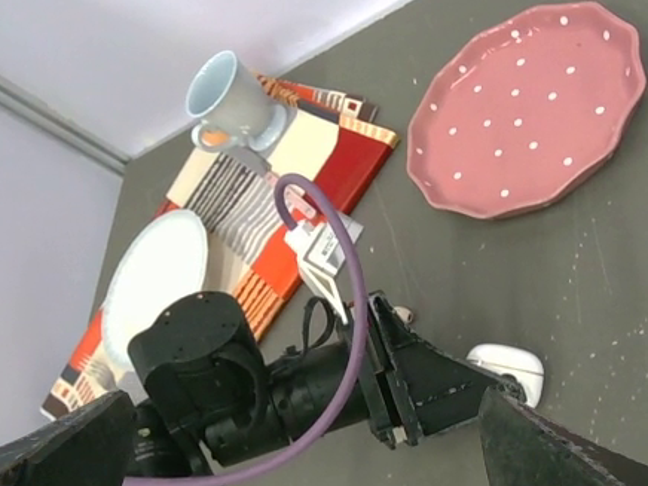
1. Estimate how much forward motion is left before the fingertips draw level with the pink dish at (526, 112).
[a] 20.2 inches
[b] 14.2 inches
[b] 14.2 inches
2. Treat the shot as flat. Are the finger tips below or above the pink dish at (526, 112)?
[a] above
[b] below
[b] below
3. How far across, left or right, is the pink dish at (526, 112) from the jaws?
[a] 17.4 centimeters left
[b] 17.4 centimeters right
[b] 17.4 centimeters right
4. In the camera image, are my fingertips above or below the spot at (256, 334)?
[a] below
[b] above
[a] below
